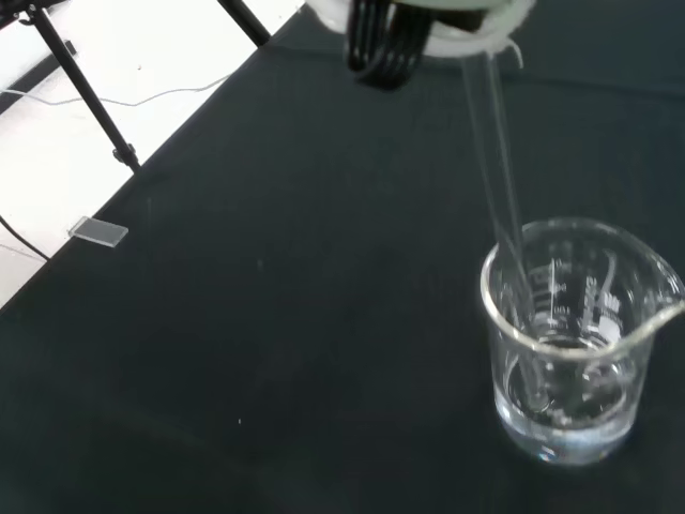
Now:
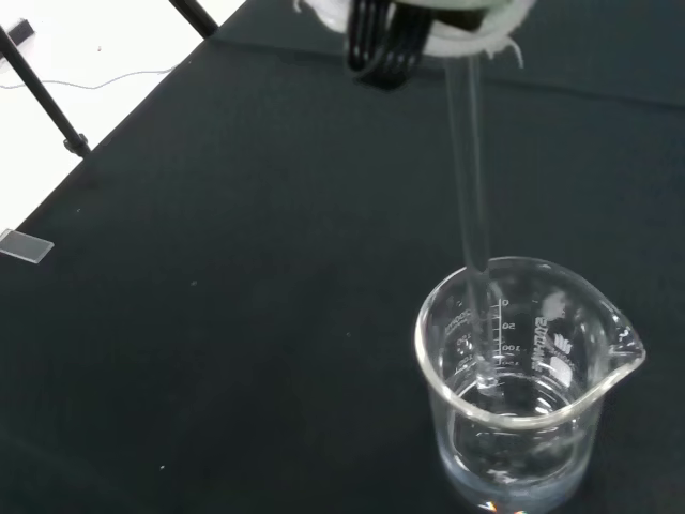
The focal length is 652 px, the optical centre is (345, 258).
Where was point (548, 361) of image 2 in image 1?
[597, 322]
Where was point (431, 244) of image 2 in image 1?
[480, 227]
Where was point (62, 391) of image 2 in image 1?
[143, 358]
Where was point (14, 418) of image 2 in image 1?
[99, 381]
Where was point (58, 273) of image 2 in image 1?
[133, 256]
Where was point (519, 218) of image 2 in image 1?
[564, 203]
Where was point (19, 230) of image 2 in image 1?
[95, 218]
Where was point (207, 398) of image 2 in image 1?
[275, 363]
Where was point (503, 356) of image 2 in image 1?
[554, 319]
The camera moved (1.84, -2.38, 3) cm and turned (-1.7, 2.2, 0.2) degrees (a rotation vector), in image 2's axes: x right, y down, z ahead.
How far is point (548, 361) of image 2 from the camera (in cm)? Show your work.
Match in image 1: (597, 322)
Lens distortion: small
With the camera's turn undone = (597, 322) rotated by (1.7, -2.2, -0.2) degrees = (568, 301)
Parallax in y = 301 - 361 = -60 px
Pixels from centre = 301 - 258 = 43 px
Depth = (focal length * move down - pixels from centre * move ahead) / parallax = (652 * (-2.38) - 43 * 3) / (-60) = (-1551.76 - 129) / (-60) = -1680.76 / (-60) = 28.0 cm
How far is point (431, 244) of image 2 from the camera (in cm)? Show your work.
Match in image 1: (480, 227)
Lens distortion: small
With the camera's turn undone = (480, 227) rotated by (1.7, -2.2, -0.2) degrees = (454, 207)
Parallax in y = 207 - 244 = -37 px
Pixels from centre = 207 - 258 = -51 px
Depth = (focal length * move down - pixels from centre * move ahead) / parallax = (652 * (-2.38) - (-51) * 3) / (-37) = (-1551.76 - (-153)) / (-37) = -1398.76 / (-37) = 37.8 cm
